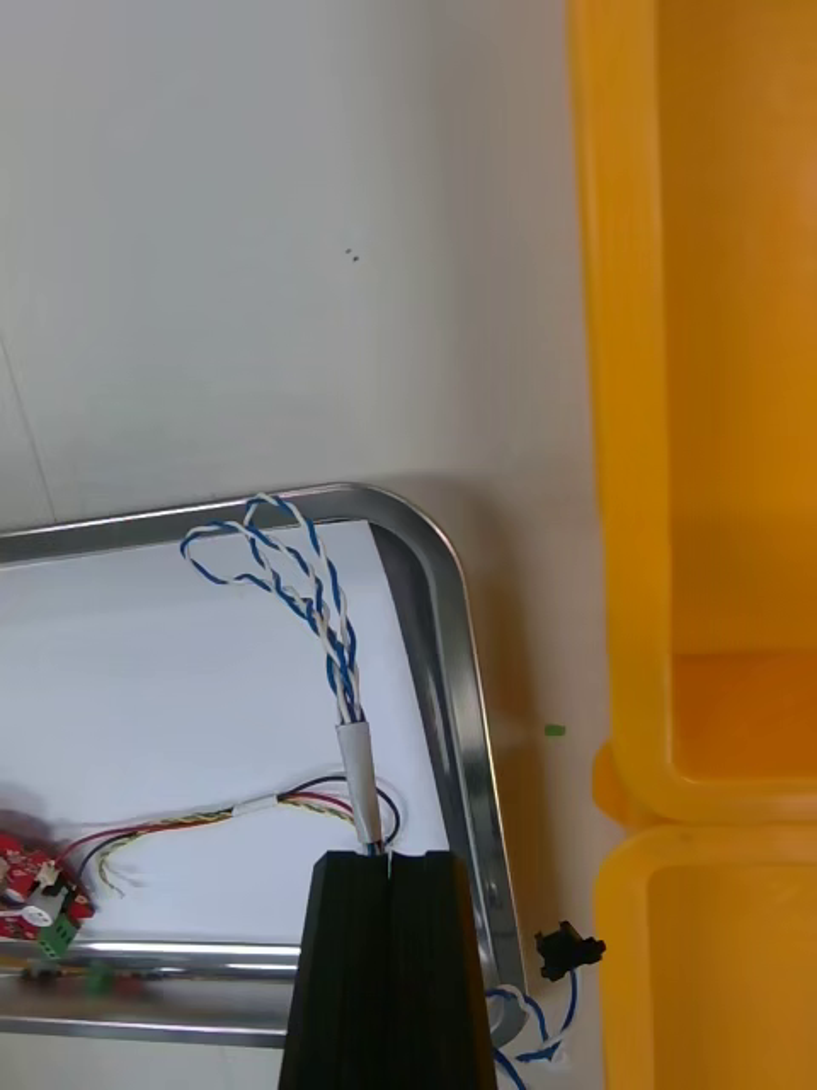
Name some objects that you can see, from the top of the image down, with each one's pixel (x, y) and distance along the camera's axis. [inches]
- yellow plastic bin: [697, 120]; 7.5 in
- white paper sheet: [133, 685]; 11.5 in
- multicolored wire bundle: [315, 794]; 11.5 in
- yellow plastic bin: [708, 971]; 11.3 in
- metal tray: [222, 993]; 12.8 in

